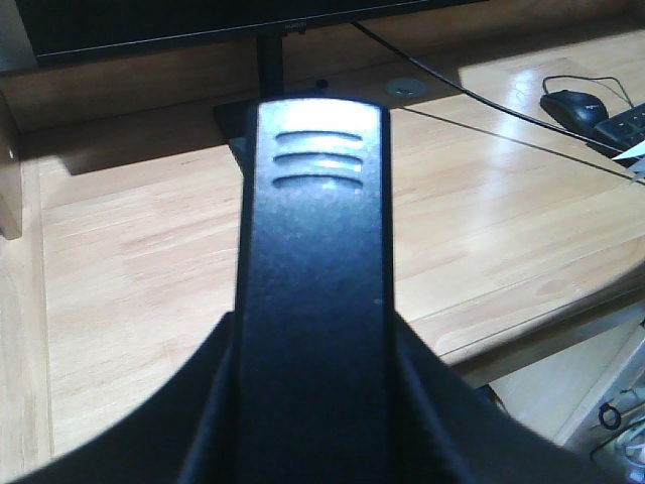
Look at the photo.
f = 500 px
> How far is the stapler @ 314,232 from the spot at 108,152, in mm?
Roughly 611 mm in a straight line.
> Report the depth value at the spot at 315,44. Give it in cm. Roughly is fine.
Roughly 77 cm.
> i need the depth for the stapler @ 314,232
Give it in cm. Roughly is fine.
Its depth is about 10 cm.
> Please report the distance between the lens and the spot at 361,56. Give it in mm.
Maybe 820 mm.
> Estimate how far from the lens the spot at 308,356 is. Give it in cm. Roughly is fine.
9 cm.
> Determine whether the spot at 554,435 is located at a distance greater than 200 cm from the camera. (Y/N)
N.
